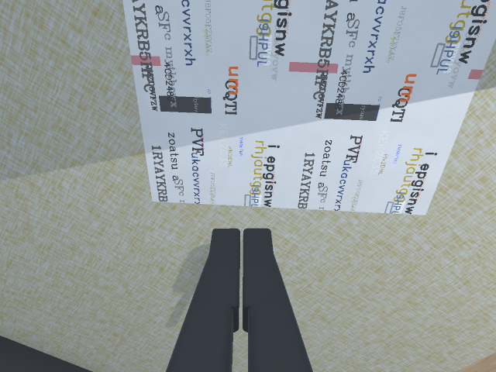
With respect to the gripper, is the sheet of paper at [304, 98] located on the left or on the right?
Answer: right
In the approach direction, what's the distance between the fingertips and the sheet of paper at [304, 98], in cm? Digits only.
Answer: 19.2
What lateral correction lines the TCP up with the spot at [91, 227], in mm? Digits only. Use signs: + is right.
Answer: -179
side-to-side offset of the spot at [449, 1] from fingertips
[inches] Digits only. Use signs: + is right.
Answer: +6.2
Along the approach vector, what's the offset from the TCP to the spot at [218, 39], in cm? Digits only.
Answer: 19.6
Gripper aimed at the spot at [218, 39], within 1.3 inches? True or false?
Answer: false
